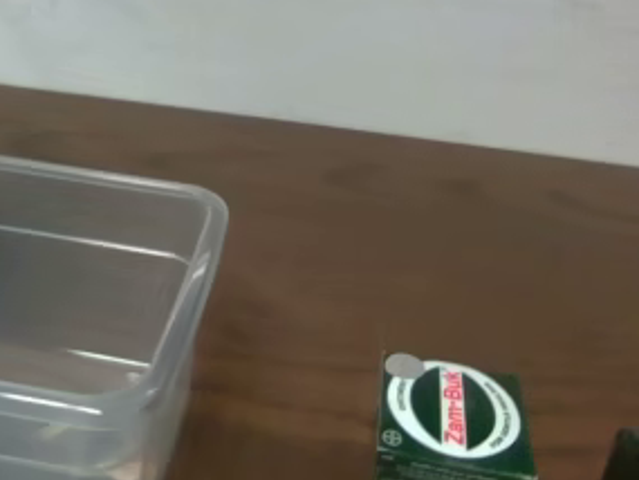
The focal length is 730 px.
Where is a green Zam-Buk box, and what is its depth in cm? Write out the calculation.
Location: (454, 442)
Edge pixels: (380, 421), (530, 448)
Apparent span = sqrt((530 - 380)^2 + (448 - 421)^2) = 152 px
Actual span: about 6.0 cm
Depth = focal length * actual span / apparent span = 730 * 6.0 / 152 = 28.8 cm
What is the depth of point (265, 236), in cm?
46.2
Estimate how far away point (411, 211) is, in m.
0.503
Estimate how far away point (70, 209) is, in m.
0.315
